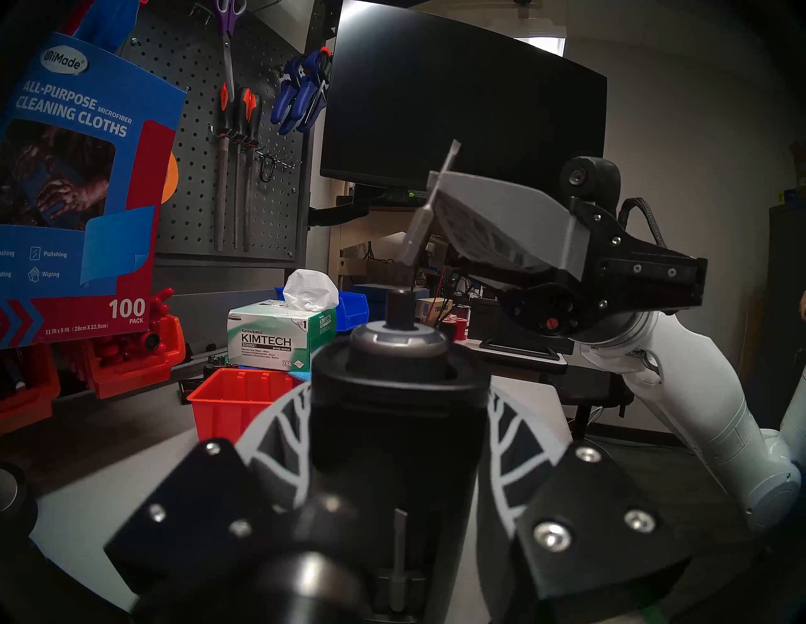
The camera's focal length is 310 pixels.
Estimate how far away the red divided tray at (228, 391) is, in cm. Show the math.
Real span ≈ 11.1 cm
Edges: (197, 433), (264, 370)
Span in pixels = √((264 − 197)² + (433 − 370)²) = 92 px
Depth = focal length × real span / span in pixels = 310 × 11.1 / 92 = 37.4 cm
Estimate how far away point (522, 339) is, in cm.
92.1
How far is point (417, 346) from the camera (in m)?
0.095
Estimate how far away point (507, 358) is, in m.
0.858
